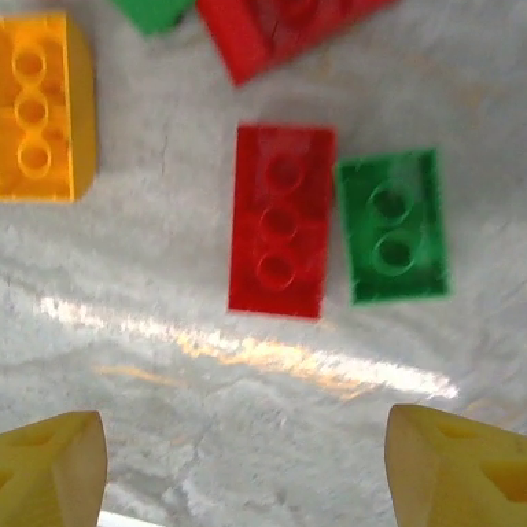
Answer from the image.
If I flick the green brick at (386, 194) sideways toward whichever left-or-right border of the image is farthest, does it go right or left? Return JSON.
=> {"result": "left"}
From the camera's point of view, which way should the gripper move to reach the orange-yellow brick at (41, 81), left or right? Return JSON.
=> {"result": "left"}
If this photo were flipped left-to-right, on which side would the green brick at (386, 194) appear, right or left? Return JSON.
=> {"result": "left"}
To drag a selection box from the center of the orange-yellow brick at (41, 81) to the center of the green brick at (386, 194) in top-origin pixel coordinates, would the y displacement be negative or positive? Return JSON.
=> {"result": "positive"}
